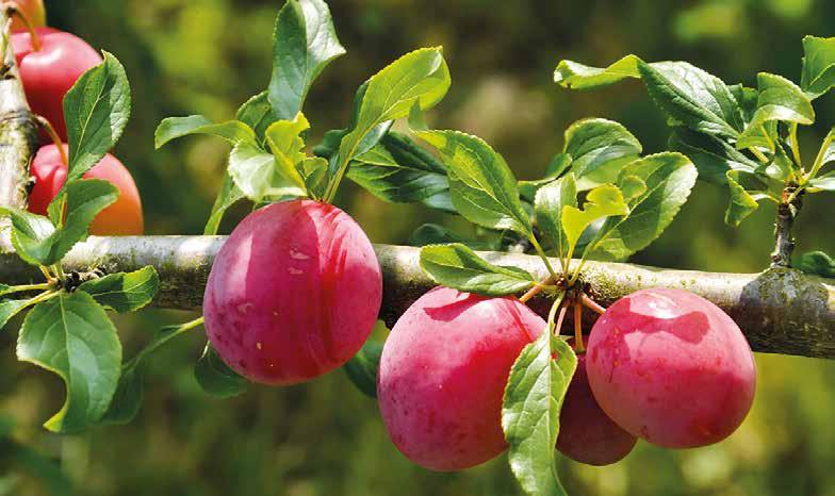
[INFO] the small unripe plum at pixel 293,294 camera depth: 11.4 inches
[INFO] which farther the point at 486,171 vs the point at 20,175: The point at 20,175
[INFO] the leaf at pixel 74,356 depth: 11.9 inches
[INFO] depth reading for the point at 552,347: 11.4 inches
[INFO] camera-to-point at 245,304 distance: 11.5 inches
